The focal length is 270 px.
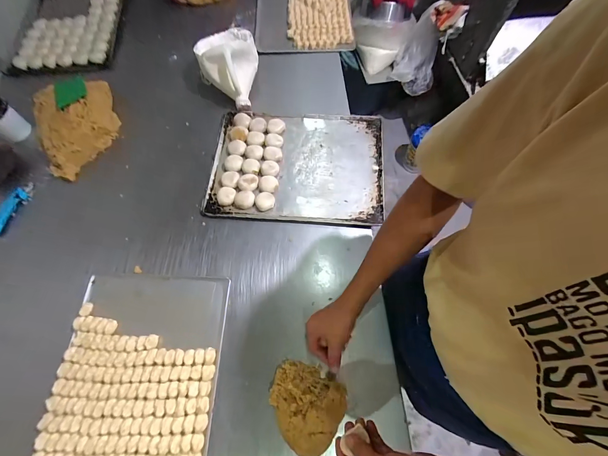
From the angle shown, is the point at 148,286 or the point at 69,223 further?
the point at 69,223

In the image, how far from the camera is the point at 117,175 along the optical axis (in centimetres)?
78.6

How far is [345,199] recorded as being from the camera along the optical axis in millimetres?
722

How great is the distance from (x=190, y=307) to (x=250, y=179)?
1.155ft

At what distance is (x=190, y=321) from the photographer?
2.073ft

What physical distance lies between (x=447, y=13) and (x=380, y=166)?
1023mm

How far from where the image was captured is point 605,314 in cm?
20.1

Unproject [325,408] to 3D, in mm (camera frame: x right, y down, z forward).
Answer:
(41, 336, 513)

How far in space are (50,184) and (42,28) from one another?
71.3cm

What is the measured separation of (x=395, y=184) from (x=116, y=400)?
1.687 metres

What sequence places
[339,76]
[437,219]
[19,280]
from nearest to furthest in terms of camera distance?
[437,219] < [19,280] < [339,76]

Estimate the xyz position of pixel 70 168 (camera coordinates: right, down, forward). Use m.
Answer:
(-0.651, -0.166, 0.768)

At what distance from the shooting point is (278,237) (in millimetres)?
689

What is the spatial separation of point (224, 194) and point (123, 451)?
56.6 centimetres

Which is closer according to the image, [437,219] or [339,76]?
[437,219]

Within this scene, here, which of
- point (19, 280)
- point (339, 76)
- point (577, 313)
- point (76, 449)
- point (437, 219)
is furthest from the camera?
point (339, 76)

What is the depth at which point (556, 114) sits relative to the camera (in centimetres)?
21.3

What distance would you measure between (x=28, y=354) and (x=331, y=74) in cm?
124.6

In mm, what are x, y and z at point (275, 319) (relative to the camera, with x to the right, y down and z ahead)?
(-65, 213, 639)

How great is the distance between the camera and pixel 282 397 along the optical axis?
523mm

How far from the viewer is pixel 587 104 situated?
0.184 meters

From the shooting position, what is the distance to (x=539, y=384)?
0.823 feet

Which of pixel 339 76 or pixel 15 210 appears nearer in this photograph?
pixel 15 210
